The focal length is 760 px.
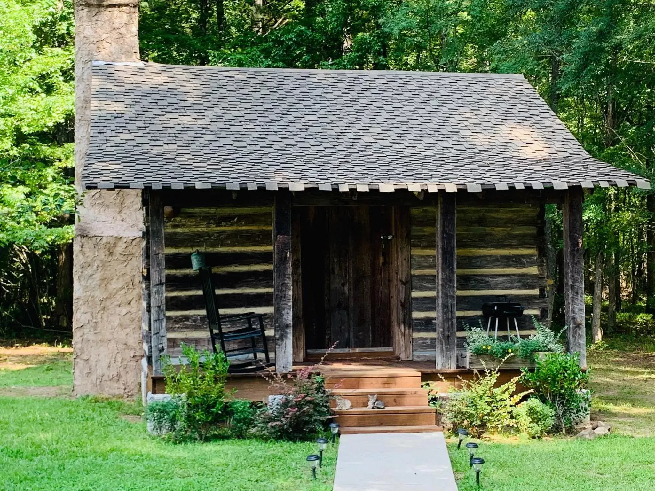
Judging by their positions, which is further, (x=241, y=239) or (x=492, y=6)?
(x=492, y=6)

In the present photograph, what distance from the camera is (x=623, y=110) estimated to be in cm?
2031

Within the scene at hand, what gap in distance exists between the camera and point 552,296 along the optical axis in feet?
40.1

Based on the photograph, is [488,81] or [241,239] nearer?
[241,239]

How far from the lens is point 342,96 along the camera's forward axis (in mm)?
12383

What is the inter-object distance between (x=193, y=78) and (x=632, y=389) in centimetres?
927

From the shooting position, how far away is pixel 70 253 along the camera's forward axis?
69.5ft

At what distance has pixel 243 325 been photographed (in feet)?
35.9

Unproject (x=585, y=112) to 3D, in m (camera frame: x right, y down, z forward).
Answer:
(7.27, -3.77, 21.38)

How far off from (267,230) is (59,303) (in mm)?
12283

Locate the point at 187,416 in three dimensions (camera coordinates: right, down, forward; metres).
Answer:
(-1.66, 2.02, 8.94)

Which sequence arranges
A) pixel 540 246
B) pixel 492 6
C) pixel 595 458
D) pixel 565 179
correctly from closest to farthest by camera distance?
pixel 595 458, pixel 565 179, pixel 540 246, pixel 492 6

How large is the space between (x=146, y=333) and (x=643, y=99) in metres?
15.0

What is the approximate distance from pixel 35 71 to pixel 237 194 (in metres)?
8.09

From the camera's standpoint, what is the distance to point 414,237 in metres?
11.2

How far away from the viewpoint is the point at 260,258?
1104cm

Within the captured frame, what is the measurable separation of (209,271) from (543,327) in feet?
14.7

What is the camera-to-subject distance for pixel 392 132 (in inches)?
445

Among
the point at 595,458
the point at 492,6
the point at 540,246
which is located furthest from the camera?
the point at 492,6

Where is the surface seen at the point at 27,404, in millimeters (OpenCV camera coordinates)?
(-4631, 2457, 11695)

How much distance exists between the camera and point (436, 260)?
10141 millimetres

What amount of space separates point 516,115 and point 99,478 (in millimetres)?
8324

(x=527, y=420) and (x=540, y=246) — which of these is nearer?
(x=527, y=420)
